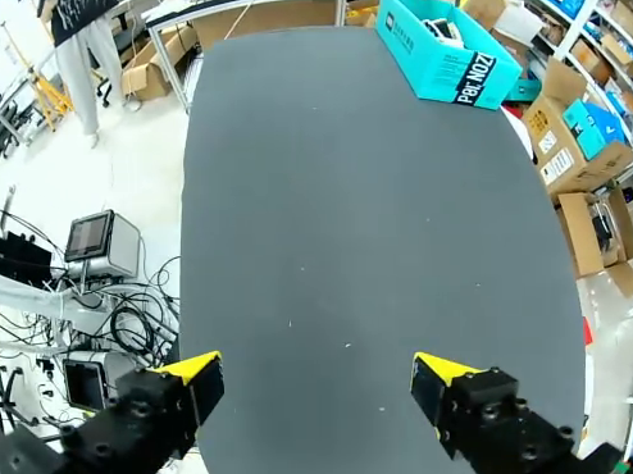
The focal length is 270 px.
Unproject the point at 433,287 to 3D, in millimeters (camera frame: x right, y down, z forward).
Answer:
(159, 67, 337)

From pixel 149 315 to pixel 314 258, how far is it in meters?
0.911

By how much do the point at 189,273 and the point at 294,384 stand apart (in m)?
0.202

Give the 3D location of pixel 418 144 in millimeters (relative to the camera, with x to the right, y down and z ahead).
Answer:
(176, -163, 426)

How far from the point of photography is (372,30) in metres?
0.592

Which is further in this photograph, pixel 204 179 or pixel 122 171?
pixel 122 171

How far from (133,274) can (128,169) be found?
75.8cm

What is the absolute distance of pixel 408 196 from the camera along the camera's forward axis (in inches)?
15.16

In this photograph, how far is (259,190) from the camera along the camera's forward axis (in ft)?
1.260

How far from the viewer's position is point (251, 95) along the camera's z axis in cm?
46.4

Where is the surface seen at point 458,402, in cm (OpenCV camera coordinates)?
(4.4, 5.1, 6.3)

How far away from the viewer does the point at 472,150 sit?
1.414 ft

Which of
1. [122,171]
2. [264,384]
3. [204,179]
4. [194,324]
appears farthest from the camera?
[122,171]

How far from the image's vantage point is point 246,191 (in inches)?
15.09

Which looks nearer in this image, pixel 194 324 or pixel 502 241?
pixel 194 324

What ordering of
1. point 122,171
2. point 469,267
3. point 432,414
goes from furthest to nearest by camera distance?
point 122,171, point 469,267, point 432,414

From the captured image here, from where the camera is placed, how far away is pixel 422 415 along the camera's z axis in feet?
0.898

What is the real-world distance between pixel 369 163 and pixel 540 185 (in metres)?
0.391

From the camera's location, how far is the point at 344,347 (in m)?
0.308

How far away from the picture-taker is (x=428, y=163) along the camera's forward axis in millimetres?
411

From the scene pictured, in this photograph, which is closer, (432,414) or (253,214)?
(432,414)

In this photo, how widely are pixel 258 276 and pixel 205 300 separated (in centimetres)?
7.8

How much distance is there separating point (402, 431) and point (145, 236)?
124.4cm
